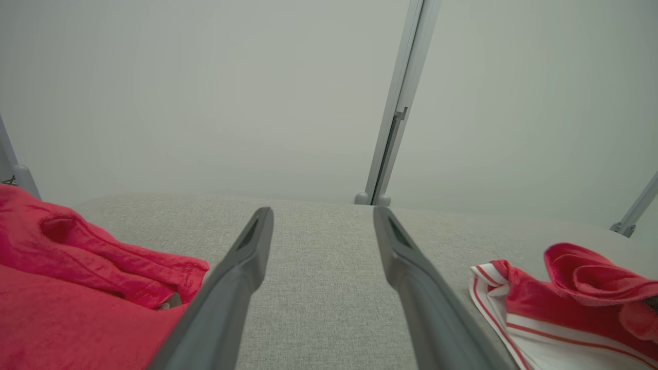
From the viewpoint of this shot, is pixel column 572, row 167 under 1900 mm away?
yes
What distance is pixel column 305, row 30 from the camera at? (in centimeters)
57.1 cm
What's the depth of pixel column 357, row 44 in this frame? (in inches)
23.4 in
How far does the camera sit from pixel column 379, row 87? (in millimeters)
646 mm
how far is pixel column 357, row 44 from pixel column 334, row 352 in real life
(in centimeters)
62.8 cm
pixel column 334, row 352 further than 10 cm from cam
yes
